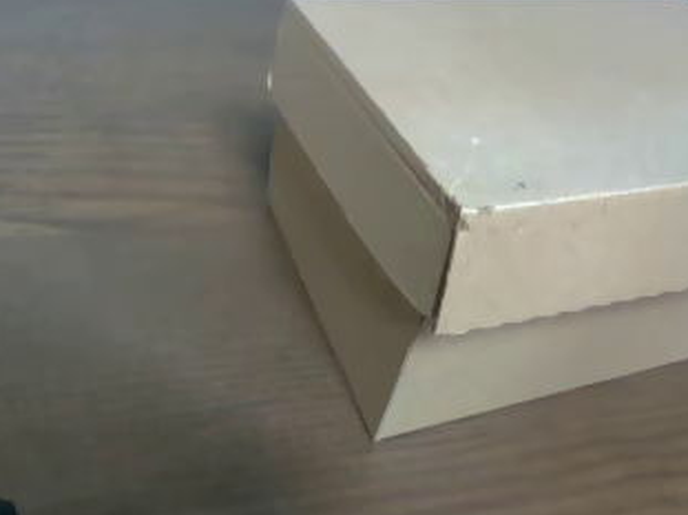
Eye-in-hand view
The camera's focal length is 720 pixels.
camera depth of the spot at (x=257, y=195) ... 13 in
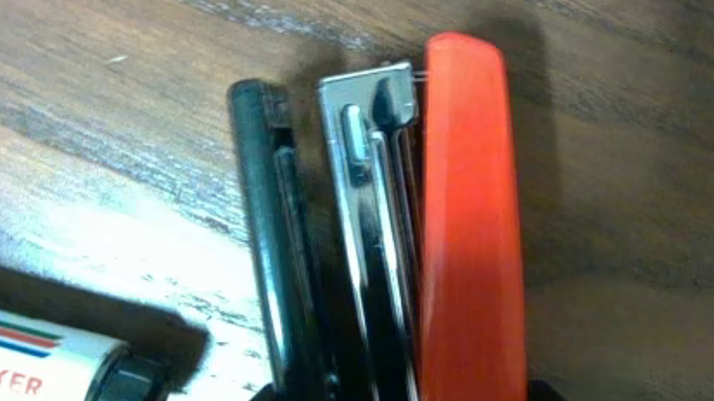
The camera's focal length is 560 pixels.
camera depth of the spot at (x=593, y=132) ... 4 in
